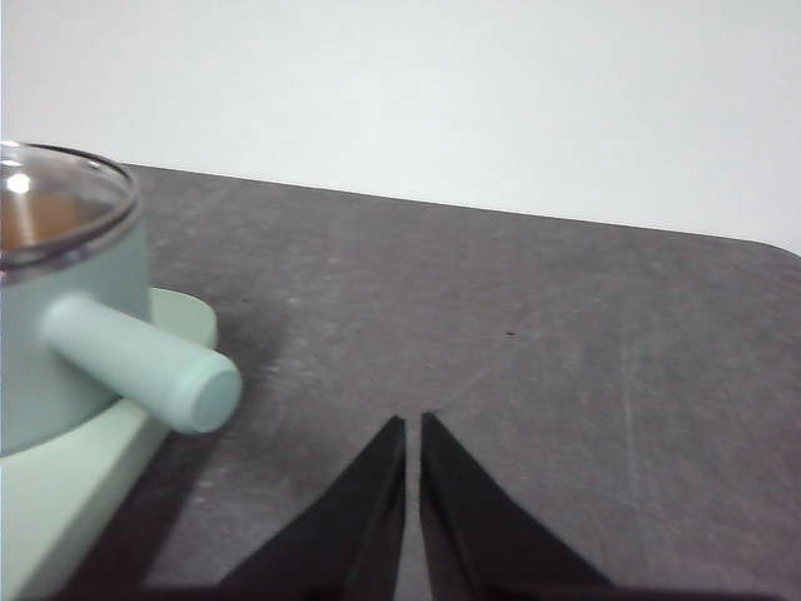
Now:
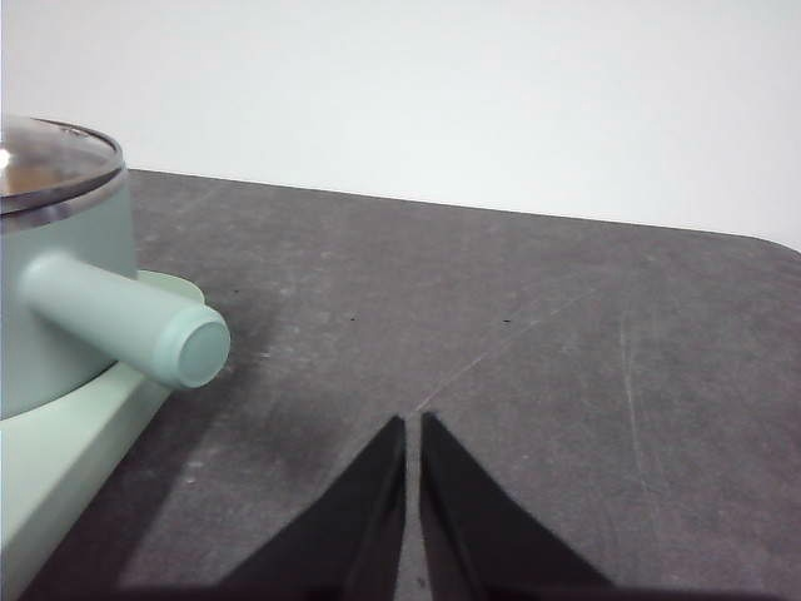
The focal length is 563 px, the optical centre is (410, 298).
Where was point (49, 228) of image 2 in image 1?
[69, 271]
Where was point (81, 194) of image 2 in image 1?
[101, 234]
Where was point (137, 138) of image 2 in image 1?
[147, 136]
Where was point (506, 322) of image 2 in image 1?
[509, 334]
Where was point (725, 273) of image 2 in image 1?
[729, 282]
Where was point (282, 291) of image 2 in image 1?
[290, 300]
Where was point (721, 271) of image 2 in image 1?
[726, 279]
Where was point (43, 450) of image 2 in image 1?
[63, 481]
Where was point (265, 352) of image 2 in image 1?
[274, 366]
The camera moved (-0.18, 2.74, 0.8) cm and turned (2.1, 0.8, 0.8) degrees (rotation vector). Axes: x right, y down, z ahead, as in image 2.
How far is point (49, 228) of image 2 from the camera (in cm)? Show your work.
Same point in image 1: (69, 271)
Lens distortion: small
Corrected for the turn = (69, 271) rotated by (-2.1, -0.8, -0.8) degrees = (58, 296)
Shift in y = 296 - 228 = 68 px
Pixels from centre = 296 - 298 = -2 px
Depth = (focal length · move down - pixels from centre · move ahead) / shift = (563 · 2.74 - (-2) · 0.8) / 68 = (1542.62 - (-1.6)) / 68 = 1544.22 / 68 = 22.7 cm
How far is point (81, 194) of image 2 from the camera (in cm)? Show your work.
Same point in image 1: (101, 234)
Lens distortion: small
Corrected for the turn = (101, 234) rotated by (-2.1, -0.8, -0.8) degrees = (91, 259)
Shift in y = 259 - 194 = 65 px
Pixels from centre = 259 - 298 = -39 px
Depth = (focal length · move down - pixels from centre · move ahead) / shift = (563 · 2.74 - (-39) · 0.8) / 65 = (1542.62 - (-31.2)) / 65 = 1573.82 / 65 = 24.2 cm
